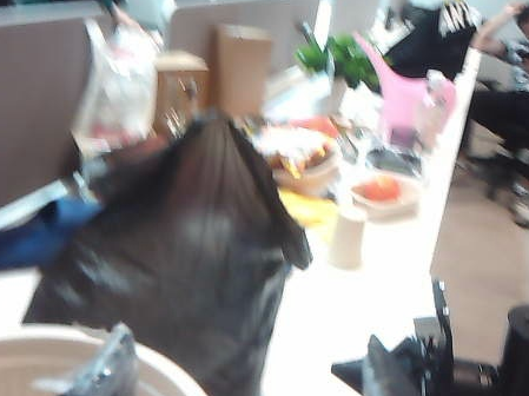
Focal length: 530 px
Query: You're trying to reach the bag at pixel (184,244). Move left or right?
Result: left
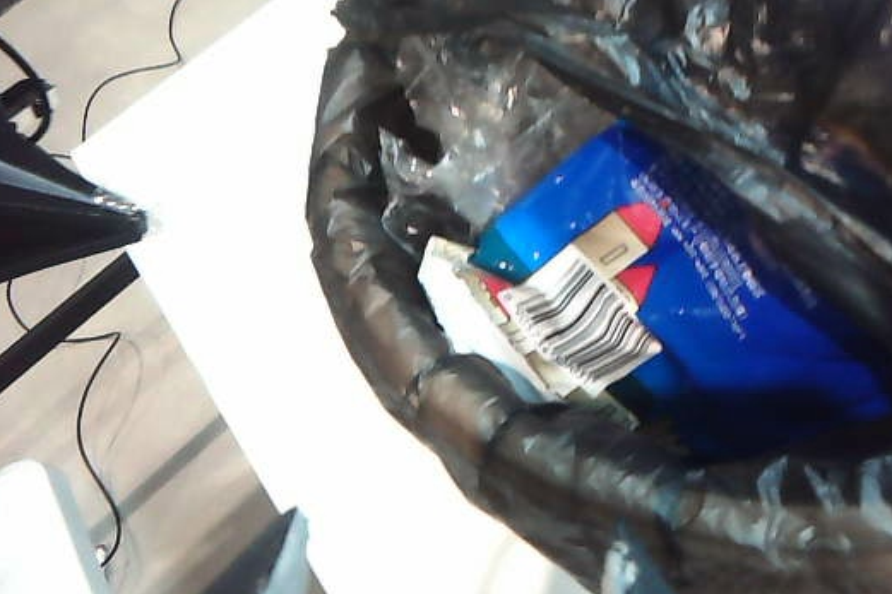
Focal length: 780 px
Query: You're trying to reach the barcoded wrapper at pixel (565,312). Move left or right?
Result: right
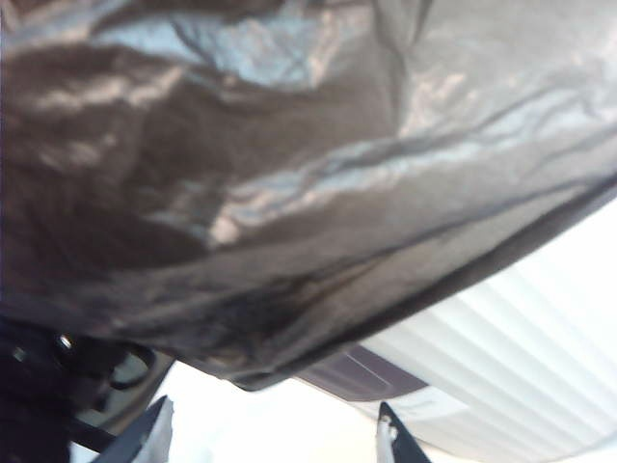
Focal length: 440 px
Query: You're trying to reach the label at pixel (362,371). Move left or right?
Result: right
